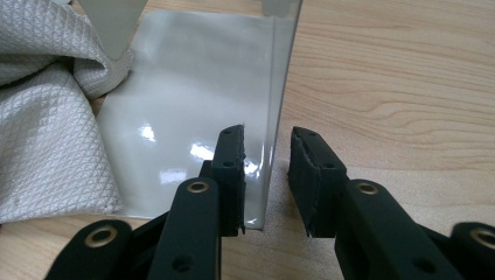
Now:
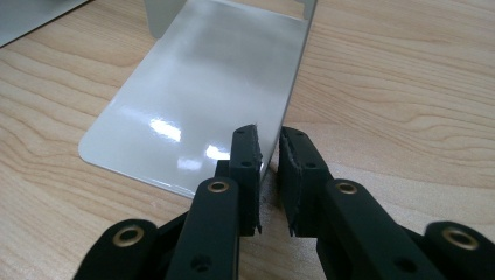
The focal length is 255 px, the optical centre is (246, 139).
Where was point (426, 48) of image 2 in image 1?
[388, 35]
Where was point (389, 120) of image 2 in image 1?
[351, 111]
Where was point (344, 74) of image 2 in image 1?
[306, 68]
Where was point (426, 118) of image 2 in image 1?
[389, 105]
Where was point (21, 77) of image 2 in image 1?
out of view
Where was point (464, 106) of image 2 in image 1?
[425, 90]
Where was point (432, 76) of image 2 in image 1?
[394, 62]
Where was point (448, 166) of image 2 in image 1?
[411, 151]
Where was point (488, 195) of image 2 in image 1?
[450, 176]
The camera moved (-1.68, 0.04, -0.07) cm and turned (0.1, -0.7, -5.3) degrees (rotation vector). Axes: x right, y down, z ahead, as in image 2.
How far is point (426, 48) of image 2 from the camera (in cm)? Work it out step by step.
Match in image 1: (388, 35)
Lens distortion: small
Corrected for the turn = (388, 35) rotated by (-0.1, 0.7, 5.3) degrees = (401, 49)
Parallax in x = 401 - 426 = -25 px
Pixels from centre = 401 - 246 = 155 px
Depth = (focal length * move right - pixels from centre * move ahead) / parallax = (255 * (-1.68) - 155 * (-0.07)) / (-25) = (-428.4 - (-10.85)) / (-25) = -417.55 / (-25) = 16.7 cm
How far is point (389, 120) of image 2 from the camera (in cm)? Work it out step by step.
Match in image 1: (351, 111)
Lens distortion: small
Corrected for the turn = (351, 111) rotated by (-0.1, 0.7, 5.3) degrees = (357, 121)
Parallax in x = 357 - 389 = -32 px
Pixels from centre = 357 - 246 = 111 px
Depth = (focal length * move right - pixels from centre * move ahead) / parallax = (255 * (-1.68) - 111 * (-0.07)) / (-32) = (-428.4 - (-7.77)) / (-32) = -420.63 / (-32) = 13.1 cm
